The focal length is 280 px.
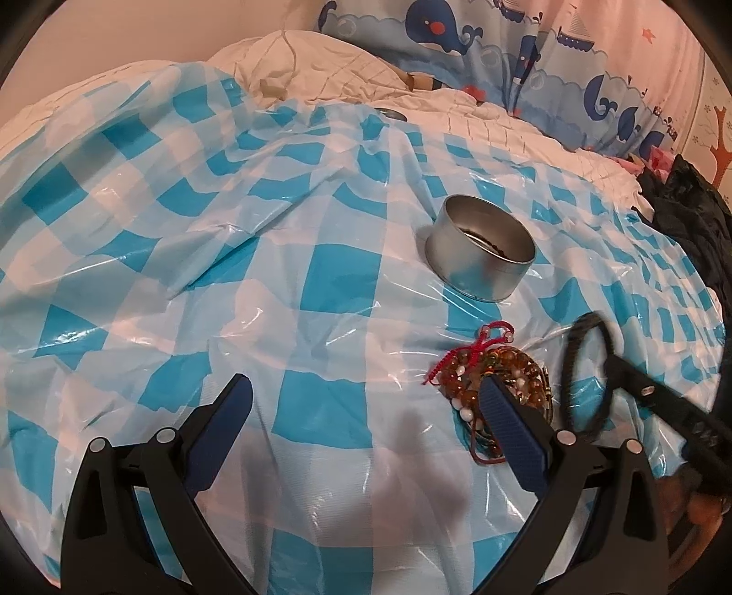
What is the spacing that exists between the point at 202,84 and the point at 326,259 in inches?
12.20

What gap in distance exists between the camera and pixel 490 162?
483 mm

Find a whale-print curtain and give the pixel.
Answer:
(526,55)

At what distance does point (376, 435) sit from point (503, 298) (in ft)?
0.560

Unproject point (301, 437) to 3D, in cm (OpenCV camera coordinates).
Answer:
(-3.3, 7.3, 13.3)

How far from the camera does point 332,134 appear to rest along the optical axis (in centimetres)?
36.5

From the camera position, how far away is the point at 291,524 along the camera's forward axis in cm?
9.9

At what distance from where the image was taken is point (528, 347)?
0.648 ft

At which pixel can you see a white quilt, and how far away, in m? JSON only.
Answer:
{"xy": [348, 73], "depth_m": 0.674}

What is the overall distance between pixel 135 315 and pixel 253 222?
0.122 meters

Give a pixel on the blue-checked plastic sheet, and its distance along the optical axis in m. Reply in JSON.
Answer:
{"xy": [320, 256], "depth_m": 0.219}

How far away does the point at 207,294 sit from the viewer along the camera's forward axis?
18.7 centimetres

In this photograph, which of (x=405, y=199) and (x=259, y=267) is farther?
(x=405, y=199)

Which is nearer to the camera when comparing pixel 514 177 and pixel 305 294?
pixel 305 294

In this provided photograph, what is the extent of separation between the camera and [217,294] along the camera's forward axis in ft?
0.611

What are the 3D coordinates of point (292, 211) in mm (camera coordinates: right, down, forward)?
(-65, -79, 243)

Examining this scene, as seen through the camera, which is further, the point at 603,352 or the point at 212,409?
the point at 603,352

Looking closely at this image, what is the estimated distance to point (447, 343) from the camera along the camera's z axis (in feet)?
0.652

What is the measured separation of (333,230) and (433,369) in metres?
0.134

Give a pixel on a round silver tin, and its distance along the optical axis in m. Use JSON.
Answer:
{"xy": [476, 270], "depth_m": 0.211}

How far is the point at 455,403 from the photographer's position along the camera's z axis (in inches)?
6.44
